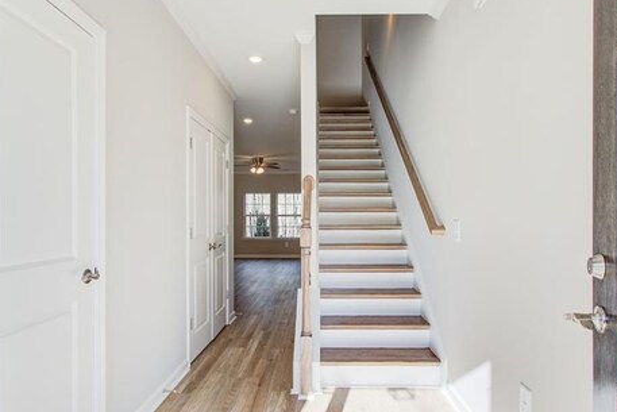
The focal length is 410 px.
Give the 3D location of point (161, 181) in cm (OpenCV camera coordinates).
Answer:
(-93, -15, 262)

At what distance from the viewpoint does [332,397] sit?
100 inches

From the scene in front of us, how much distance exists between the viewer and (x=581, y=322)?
859mm

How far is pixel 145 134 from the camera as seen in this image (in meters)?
2.36

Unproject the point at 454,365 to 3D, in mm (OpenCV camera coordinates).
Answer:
(881, 963, 2449)

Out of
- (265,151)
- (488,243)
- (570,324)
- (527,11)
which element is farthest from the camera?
(265,151)

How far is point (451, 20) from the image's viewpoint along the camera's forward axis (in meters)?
2.48

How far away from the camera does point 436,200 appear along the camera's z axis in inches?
111

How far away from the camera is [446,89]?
2.59 meters

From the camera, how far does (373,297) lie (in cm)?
318

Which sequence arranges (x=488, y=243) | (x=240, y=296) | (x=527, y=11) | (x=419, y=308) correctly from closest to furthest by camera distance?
1. (x=527, y=11)
2. (x=488, y=243)
3. (x=419, y=308)
4. (x=240, y=296)

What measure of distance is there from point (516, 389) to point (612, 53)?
1389 millimetres

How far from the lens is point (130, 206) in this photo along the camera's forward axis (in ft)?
7.14

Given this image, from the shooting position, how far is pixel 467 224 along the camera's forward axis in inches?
87.3

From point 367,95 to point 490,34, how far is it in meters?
4.68

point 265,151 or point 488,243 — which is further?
point 265,151

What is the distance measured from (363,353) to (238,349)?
1.24m

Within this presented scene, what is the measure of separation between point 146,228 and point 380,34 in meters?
4.16

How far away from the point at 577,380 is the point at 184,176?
2618 millimetres

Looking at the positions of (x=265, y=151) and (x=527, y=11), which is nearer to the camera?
(x=527, y=11)

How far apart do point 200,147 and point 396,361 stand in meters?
2.27

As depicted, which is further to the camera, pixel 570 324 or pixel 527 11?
pixel 527 11

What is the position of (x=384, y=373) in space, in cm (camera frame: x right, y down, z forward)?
(50, 111, 269)
